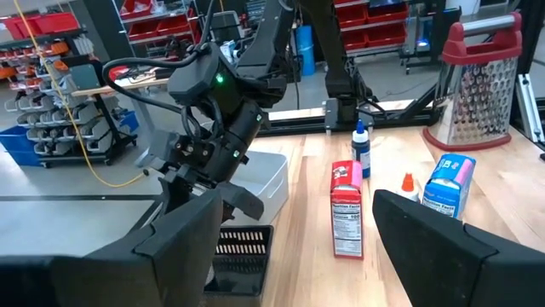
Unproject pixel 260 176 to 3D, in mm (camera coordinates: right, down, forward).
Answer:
(-31, 44, 580)

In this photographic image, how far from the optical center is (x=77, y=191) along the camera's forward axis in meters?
2.440

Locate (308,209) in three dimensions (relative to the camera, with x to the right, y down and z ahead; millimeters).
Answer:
(62, 97, 502)

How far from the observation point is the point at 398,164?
22.54 inches

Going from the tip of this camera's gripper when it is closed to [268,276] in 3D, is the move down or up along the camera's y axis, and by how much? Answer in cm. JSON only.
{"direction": "down", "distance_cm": 15.4}

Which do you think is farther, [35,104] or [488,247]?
[35,104]

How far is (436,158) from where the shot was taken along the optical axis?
568 mm

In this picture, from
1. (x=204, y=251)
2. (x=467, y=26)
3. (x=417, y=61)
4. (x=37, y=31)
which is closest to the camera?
(x=204, y=251)

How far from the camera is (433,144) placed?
61.2cm

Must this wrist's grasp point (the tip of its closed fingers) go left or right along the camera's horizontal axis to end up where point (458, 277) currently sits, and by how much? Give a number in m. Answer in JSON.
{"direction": "right", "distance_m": 0.034}

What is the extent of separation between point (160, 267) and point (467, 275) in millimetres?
69

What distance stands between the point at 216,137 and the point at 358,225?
21.0 cm

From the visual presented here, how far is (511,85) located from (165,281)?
0.687m

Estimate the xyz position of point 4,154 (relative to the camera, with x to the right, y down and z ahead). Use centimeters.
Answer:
(-344.4, -1.5, 348.1)

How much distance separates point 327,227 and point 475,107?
38.9cm

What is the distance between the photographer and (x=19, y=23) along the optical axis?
223.2 cm

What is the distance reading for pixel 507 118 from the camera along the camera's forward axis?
0.556 metres

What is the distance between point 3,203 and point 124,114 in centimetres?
136.5

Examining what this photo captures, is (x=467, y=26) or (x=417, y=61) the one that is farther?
(x=417, y=61)

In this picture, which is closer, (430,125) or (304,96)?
(430,125)

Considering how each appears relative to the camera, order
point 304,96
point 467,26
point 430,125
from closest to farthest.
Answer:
point 467,26 < point 430,125 < point 304,96

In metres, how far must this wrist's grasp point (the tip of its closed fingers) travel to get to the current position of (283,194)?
0.409

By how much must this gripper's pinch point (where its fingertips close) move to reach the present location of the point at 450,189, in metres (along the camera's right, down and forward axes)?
(0.189, 0.019, 0.200)

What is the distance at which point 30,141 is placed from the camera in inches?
111.93

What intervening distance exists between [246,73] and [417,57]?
4102 mm

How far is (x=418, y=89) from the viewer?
309.3 cm

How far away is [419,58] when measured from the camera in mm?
3789
